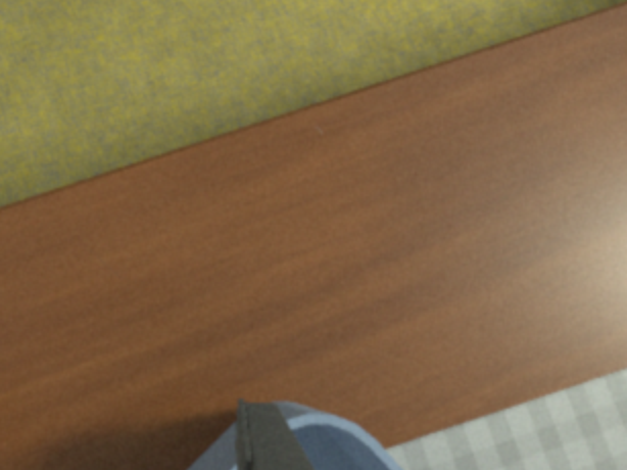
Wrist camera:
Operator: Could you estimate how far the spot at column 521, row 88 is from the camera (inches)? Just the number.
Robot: 8.7
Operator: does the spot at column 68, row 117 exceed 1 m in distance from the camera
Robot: Nope
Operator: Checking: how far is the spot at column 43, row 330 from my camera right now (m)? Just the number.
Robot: 0.156
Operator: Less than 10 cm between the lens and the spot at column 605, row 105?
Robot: Nope
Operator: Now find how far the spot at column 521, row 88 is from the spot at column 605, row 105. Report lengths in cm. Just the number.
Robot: 3.1
